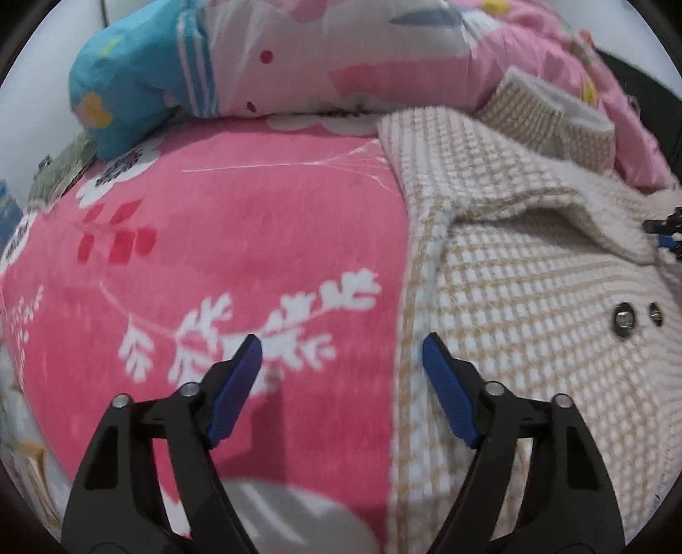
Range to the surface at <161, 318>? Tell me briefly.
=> Looks like 15.2 centimeters.
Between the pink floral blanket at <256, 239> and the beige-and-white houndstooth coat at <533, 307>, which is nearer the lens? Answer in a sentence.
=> Pretty sure it's the beige-and-white houndstooth coat.
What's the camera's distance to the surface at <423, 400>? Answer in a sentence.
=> The surface at <423, 400> sits about 10.7 centimeters away.
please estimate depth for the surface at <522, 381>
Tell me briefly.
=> Somewhere near 10.8 centimeters.
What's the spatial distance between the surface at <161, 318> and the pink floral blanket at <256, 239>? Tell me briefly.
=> Best guess: 9.2 centimeters.
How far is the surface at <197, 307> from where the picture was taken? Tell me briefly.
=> 15.6 centimeters, roughly.
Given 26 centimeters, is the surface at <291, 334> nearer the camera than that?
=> yes
